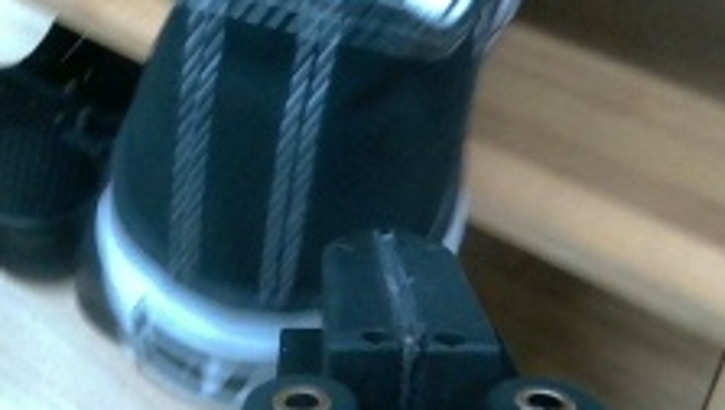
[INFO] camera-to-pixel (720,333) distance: 172 mm
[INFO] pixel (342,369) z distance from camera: 79 mm
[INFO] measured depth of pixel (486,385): 80 mm
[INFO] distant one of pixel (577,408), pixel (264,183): pixel (264,183)
